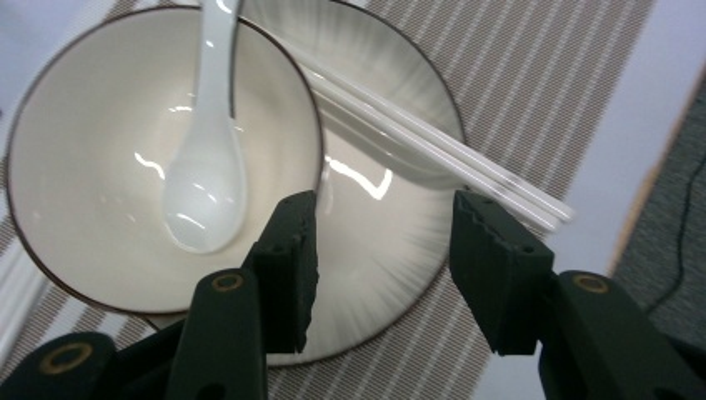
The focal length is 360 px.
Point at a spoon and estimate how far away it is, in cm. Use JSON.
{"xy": [203, 195], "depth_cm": 17.7}
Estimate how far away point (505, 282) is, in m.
0.073
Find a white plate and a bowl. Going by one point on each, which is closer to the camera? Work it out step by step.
White plate: at (383, 210), depth ≈ 18.9 cm
Bowl: at (104, 117), depth ≈ 15.7 cm
Comparison: 15.7 < 18.9
Closer: bowl
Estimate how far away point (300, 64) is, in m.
0.202
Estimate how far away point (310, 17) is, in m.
0.190
